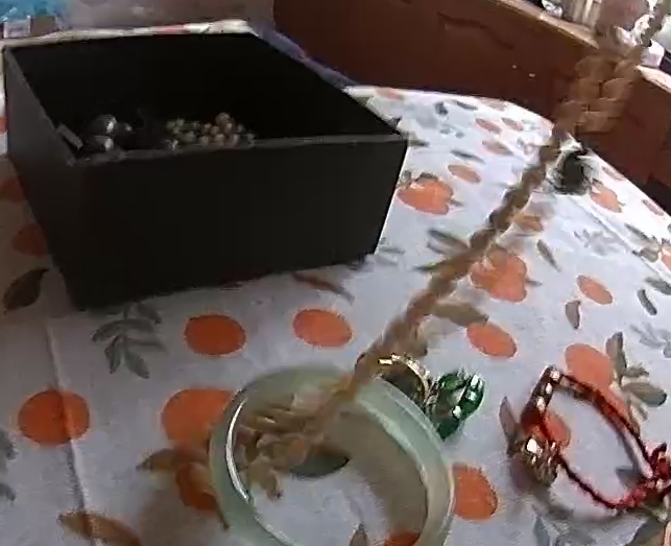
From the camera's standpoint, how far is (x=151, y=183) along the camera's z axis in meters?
0.189

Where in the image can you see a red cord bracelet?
(595, 441)

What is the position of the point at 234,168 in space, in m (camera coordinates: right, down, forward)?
(-0.031, -0.034, 0.203)

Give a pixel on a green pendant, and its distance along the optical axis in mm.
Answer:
[456,394], 209 mm

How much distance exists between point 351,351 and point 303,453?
0.180 ft

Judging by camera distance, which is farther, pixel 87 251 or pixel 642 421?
pixel 642 421

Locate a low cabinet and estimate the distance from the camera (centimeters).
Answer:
(522, 33), 148.0 centimeters

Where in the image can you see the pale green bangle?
(438,514)

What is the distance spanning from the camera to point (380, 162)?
0.784 feet

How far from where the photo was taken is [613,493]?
20.3 centimetres

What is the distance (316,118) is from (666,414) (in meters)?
0.198

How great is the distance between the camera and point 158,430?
6.82 inches

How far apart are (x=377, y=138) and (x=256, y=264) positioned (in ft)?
0.213

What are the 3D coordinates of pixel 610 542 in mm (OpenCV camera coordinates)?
(96, 80, 185)

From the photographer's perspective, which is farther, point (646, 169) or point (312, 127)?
point (646, 169)

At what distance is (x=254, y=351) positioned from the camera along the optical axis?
0.210m

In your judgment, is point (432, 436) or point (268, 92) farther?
point (268, 92)

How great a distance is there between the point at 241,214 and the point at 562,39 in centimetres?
141.8

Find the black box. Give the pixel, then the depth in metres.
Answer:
(209, 221), 0.211 metres

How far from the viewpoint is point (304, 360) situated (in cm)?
21.2

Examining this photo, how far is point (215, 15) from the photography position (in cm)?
213.4

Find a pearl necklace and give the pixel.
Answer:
(480, 232)

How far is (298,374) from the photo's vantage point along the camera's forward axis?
0.192m
